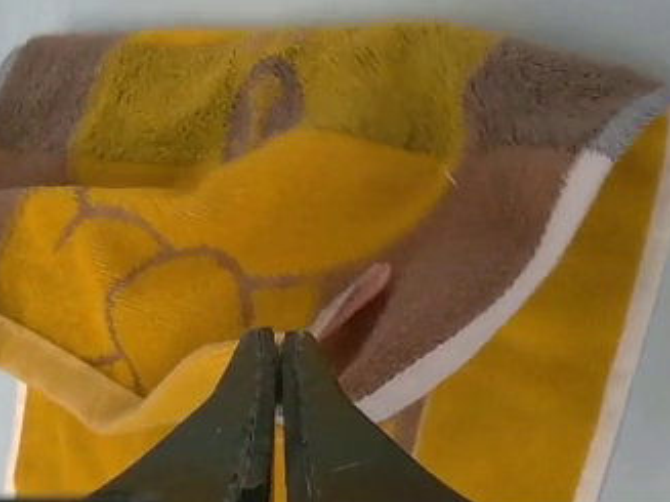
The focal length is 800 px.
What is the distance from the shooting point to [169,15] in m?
0.338

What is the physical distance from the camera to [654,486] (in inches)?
9.53

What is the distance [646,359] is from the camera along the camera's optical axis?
24.4cm

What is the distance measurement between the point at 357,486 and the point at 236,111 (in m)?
0.243

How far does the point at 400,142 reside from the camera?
0.884 feet

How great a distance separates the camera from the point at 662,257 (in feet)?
0.804

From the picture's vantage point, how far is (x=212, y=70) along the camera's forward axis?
1.042 ft

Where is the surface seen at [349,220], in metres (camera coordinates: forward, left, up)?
(0.263, -0.004, 0.010)

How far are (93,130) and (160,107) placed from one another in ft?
0.107

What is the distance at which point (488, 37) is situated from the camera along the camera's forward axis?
0.264m

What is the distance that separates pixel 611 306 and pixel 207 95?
16.7cm

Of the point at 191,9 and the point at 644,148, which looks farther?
the point at 191,9

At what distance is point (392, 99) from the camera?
27.5 centimetres

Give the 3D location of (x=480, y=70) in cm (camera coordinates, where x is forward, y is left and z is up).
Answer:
(26.2, -4.5, 5.6)

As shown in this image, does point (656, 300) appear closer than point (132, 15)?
Yes

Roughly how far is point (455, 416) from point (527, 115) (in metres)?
0.092

